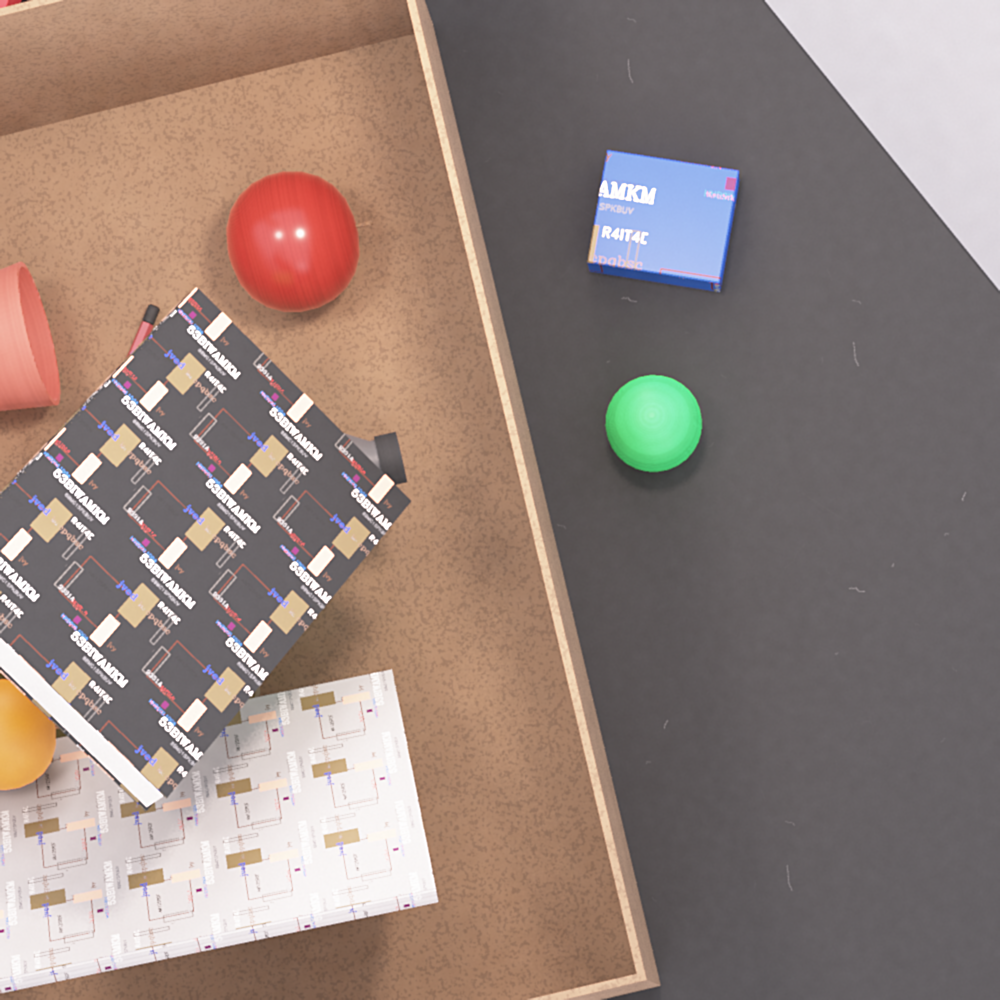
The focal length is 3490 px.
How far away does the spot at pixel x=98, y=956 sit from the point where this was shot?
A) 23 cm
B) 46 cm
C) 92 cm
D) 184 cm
D) 184 cm
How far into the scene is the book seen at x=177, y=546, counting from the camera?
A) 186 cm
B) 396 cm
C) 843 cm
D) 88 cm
A) 186 cm
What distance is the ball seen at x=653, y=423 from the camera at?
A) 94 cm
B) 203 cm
B) 203 cm
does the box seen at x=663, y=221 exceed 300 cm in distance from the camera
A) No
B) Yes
A) No
